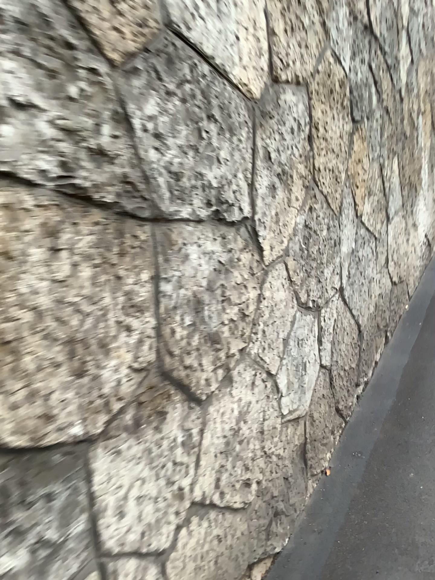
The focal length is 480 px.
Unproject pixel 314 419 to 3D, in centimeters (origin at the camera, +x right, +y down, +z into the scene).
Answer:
(39, 53, 189)

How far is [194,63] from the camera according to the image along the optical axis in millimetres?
1097

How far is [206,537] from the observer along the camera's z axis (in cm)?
122

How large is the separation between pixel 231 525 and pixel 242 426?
0.27 meters

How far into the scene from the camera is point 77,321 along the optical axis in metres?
0.82

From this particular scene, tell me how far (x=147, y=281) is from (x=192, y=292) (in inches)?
6.7

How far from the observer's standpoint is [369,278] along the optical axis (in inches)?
98.6

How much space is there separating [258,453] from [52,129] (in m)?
1.10

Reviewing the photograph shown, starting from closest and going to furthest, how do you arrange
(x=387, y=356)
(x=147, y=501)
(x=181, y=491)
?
(x=147, y=501) → (x=181, y=491) → (x=387, y=356)

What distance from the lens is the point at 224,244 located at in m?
1.26

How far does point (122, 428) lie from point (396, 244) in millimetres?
2473

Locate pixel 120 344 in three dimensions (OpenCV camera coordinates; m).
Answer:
(-0.18, 0.12, 0.92)

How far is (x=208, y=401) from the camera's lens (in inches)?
47.2

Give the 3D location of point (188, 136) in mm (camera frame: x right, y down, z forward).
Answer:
(-64, -335, 1092)

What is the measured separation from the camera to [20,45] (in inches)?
27.9

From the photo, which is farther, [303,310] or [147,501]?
[303,310]

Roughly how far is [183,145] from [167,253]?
0.25 meters

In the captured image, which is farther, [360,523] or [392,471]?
[392,471]

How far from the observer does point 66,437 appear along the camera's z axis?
81 centimetres

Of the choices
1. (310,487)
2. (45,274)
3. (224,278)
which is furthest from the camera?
(310,487)

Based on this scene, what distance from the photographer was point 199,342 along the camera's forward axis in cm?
116

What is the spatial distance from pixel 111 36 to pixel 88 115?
0.54 feet

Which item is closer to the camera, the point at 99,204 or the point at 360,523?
the point at 99,204
